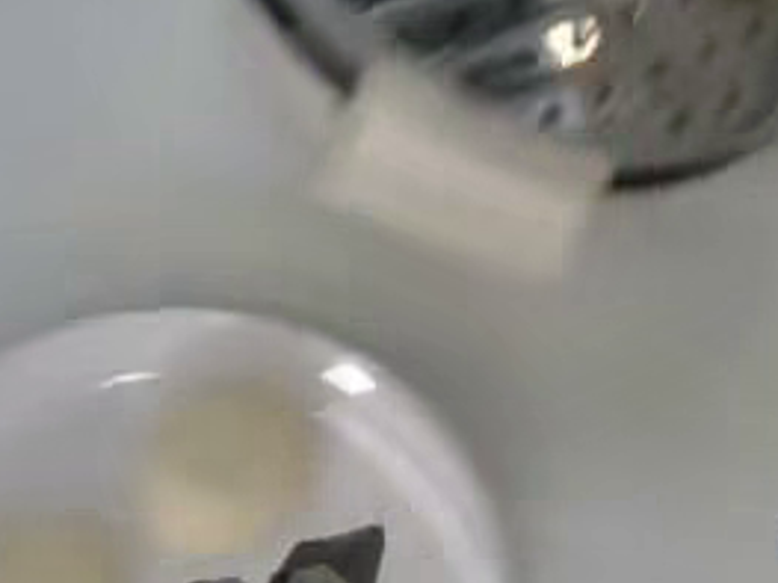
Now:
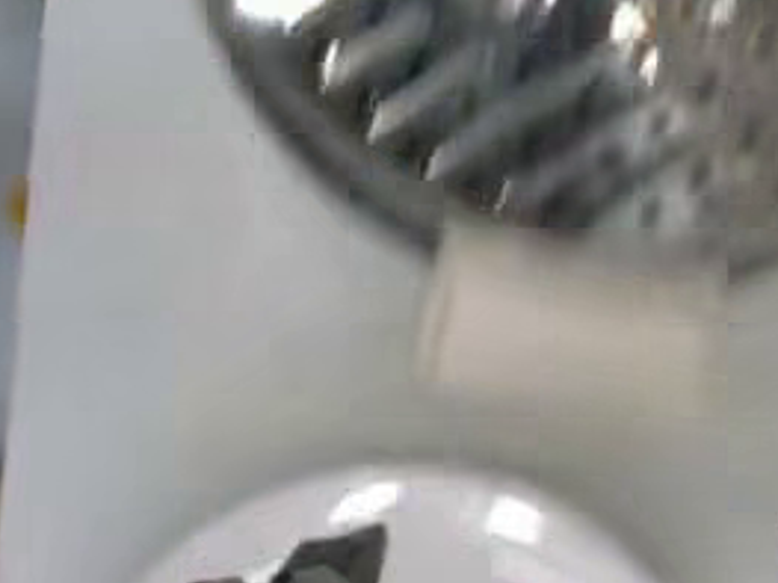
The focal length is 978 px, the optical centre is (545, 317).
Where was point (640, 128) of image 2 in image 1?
[562, 35]
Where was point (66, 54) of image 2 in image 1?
out of view
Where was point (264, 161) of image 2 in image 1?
[192, 0]
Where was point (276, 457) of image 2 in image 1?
[139, 285]
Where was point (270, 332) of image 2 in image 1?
[161, 165]
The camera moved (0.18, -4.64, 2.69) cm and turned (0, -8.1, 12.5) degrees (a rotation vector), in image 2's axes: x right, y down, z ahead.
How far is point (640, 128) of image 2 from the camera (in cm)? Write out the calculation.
Match in image 1: (562, 35)
Lens distortion: small
With the camera's turn undone = (562, 35) rotated by (0, 8.1, -12.5) degrees = (638, 21)
Disparity in y = 21 − 128 = -107 px
Pixels from centre = 21 − 317 = -296 px
Depth = (focal length × move down − pixels from centre × move ahead) / disparity = (978 × (-4.64) − (-296) × 2.69) / (-107) = (-4537.92 − (-796.24)) / (-107) = -3741.68 / (-107) = 35.0 cm
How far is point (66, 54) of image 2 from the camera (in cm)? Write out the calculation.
Match in image 1: out of view, so can't triangulate
Depth by eye ≈ 47.1 cm
